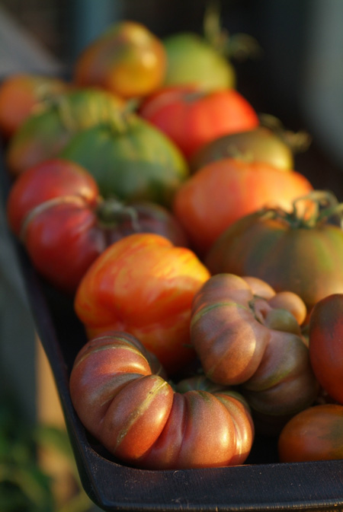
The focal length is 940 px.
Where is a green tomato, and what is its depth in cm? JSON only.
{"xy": [197, 63], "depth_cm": 83.7}
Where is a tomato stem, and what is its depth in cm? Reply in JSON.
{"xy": [116, 214], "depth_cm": 56.7}
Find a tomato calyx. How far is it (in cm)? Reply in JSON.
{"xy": [286, 134], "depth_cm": 71.0}
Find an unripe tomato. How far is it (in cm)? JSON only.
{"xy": [59, 125], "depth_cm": 69.0}
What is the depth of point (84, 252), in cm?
55.3
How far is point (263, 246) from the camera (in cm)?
51.7
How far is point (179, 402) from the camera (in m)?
0.440
